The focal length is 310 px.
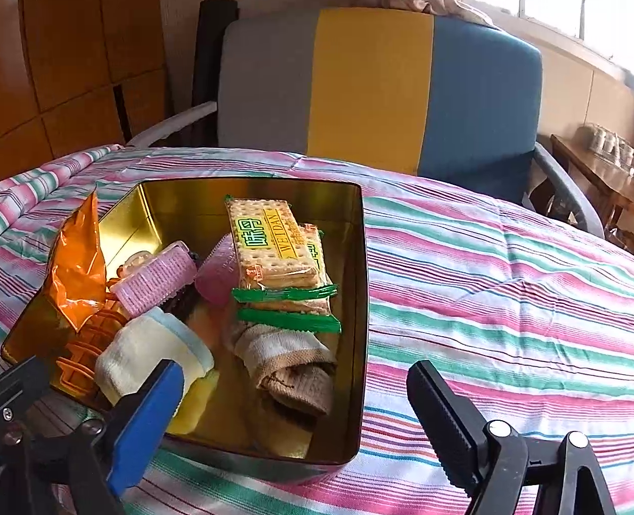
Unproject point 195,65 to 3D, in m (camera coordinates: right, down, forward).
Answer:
(-0.486, -0.811, 1.048)

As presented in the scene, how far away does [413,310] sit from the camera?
10.34 inches

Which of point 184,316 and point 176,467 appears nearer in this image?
point 176,467

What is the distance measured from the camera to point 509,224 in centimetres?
38.3

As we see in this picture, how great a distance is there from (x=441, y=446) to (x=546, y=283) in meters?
0.320

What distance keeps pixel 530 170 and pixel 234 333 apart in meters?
1.009

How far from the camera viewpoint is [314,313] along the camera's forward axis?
0.185 metres

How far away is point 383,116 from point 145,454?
991 millimetres

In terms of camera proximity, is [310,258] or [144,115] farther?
[144,115]

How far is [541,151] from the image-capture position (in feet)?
2.437

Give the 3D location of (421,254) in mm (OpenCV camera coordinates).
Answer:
(112, -4, 323)

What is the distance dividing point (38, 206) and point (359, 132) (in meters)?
0.900

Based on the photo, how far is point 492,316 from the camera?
0.258m

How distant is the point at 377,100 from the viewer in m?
0.866

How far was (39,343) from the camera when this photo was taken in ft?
0.609

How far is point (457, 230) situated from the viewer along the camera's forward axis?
0.358 m

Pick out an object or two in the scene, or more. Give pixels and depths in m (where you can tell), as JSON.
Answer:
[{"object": "beige sock", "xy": [295, 366], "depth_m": 0.180}, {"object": "orange plastic rack", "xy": [85, 351], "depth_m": 0.178}, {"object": "rolled pale sock", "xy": [149, 356], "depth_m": 0.158}, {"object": "orange snack bag", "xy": [80, 265], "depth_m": 0.189}, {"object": "gold tin", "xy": [359, 275]}, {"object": "side shelf", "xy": [625, 189]}]

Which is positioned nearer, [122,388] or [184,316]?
[122,388]
